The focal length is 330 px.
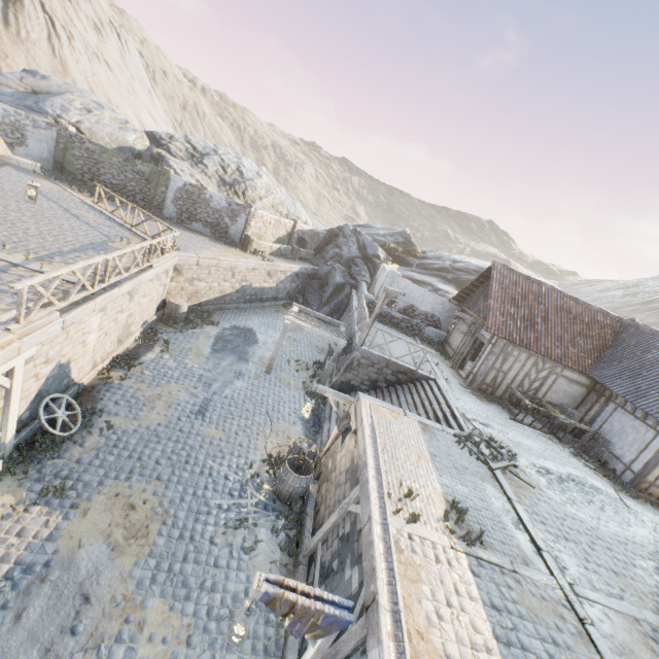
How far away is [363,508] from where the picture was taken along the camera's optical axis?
681 centimetres

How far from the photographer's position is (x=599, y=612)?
21.6 feet

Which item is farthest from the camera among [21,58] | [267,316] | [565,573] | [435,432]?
[21,58]

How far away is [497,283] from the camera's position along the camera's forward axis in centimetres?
1658

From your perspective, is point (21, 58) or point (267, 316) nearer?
point (267, 316)

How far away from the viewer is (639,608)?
714cm

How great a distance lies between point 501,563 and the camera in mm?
6672

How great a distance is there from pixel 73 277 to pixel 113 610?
28.8 feet

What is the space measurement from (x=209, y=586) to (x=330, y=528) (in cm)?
286

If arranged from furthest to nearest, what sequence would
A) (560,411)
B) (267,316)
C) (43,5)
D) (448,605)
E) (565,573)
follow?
(43,5), (267,316), (560,411), (565,573), (448,605)

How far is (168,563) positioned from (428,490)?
20.1 feet

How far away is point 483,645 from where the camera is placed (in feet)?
16.5

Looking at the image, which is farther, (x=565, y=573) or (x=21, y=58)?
(x=21, y=58)

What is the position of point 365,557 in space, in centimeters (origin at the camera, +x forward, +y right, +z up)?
(587, 63, -406)

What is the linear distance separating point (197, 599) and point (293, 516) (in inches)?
123

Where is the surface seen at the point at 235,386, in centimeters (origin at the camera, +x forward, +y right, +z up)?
(1431, -409, -248)

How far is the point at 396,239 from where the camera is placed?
3619 cm

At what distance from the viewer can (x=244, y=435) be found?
11.9 m

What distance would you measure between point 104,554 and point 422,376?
12.8 metres

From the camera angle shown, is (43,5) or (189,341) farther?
(43,5)

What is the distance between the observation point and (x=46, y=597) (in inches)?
237

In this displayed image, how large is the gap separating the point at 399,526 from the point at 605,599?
15.9 ft

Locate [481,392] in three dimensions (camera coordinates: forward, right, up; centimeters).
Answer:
(1614, 744, -310)
